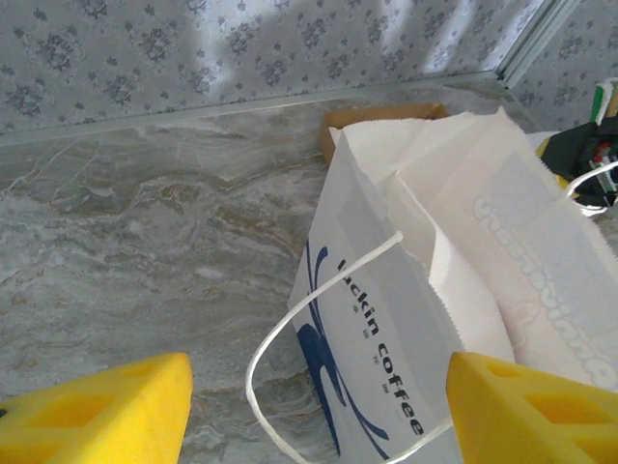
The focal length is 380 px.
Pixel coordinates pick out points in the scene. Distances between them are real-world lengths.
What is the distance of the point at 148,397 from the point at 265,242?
427 mm

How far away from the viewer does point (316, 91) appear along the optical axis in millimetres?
677

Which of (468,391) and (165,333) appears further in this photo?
(165,333)

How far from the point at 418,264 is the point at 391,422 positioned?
12.3 cm

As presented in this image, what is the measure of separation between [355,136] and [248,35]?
1.372 feet

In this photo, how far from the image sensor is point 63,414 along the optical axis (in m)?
0.07

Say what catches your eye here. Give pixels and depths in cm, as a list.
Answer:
- bag (387, 319): 21.5 cm

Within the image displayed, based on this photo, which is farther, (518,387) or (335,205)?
(335,205)

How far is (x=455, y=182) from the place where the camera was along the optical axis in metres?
0.30

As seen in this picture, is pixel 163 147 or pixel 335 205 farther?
pixel 163 147

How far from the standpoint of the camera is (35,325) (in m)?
0.40

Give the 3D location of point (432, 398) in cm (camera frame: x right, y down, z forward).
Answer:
(5.9, 8.2, 18.7)

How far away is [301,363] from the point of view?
0.43 m

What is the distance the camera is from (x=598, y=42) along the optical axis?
0.68m

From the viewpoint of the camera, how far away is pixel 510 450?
0.214 ft

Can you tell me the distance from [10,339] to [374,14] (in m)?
0.64

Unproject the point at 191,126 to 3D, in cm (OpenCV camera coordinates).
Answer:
(-18.4, -16.0, 57.0)

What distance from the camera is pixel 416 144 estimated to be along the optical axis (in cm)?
24.9
